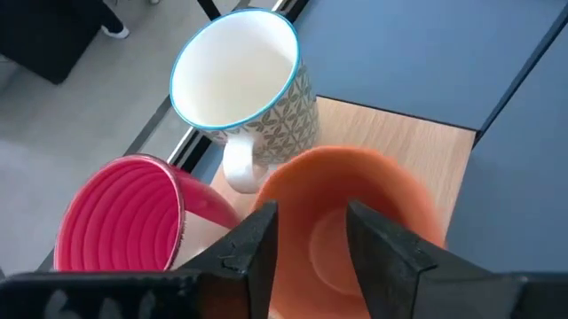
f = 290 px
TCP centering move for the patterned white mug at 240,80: Left by 36 mm / up by 44 mm
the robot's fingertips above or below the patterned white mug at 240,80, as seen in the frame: Below
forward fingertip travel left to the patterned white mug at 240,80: 70 mm
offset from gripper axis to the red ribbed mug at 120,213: Left by 116 mm / down by 37 mm
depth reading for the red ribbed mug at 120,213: 182 mm
